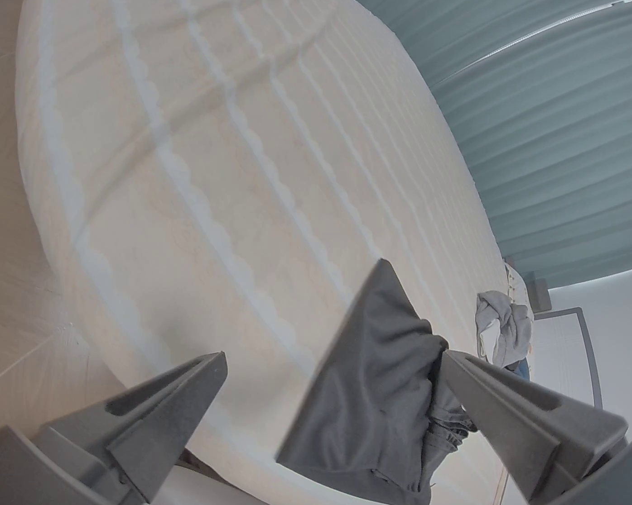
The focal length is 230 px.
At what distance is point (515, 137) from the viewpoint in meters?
1.065

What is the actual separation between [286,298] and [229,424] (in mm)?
100

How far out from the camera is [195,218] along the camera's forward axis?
15.0 cm

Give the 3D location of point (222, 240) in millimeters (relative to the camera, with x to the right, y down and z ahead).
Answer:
(-66, -8, 161)

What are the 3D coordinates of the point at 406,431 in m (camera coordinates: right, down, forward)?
(0.097, 0.201, 0.214)

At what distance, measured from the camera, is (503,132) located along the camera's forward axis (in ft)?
3.604

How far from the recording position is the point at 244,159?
186 mm

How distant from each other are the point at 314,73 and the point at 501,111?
150.0 centimetres

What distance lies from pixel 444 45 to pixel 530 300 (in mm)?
1841

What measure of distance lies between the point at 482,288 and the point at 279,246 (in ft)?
2.378

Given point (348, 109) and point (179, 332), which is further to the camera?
point (348, 109)

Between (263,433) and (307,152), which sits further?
(307,152)

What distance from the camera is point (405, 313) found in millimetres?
270

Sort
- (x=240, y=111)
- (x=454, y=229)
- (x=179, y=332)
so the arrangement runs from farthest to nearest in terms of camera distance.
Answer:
(x=454, y=229)
(x=240, y=111)
(x=179, y=332)

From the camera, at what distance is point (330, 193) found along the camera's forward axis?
0.819ft

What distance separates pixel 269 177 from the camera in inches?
7.89

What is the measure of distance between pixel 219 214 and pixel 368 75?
1.567 feet

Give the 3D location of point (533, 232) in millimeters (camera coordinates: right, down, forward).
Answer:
(1524, -127, 1249)

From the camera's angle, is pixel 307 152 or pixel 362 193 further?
pixel 362 193

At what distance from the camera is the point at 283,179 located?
210 millimetres

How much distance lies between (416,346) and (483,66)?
169.4cm

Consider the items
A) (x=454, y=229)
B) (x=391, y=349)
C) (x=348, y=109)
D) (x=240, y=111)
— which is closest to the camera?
(x=240, y=111)

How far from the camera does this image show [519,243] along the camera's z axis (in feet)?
4.440
